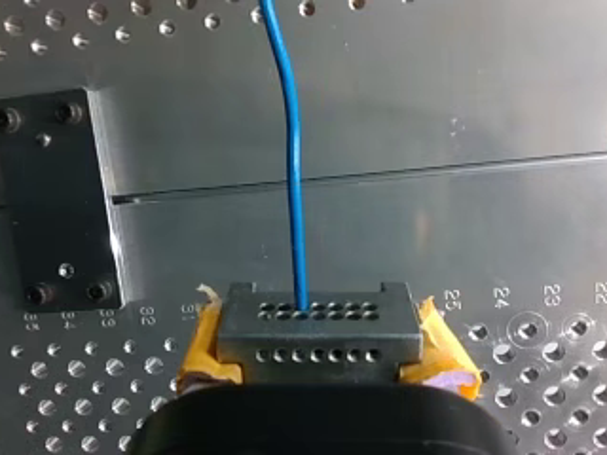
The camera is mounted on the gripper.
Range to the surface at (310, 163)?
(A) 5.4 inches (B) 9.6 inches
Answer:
B
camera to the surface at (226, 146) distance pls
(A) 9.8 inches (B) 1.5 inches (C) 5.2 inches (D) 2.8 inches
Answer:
A
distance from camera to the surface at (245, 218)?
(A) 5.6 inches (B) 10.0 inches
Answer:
B
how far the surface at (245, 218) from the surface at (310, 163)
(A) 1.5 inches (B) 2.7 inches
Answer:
A
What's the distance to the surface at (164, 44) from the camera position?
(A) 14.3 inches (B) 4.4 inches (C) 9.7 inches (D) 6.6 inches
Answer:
C
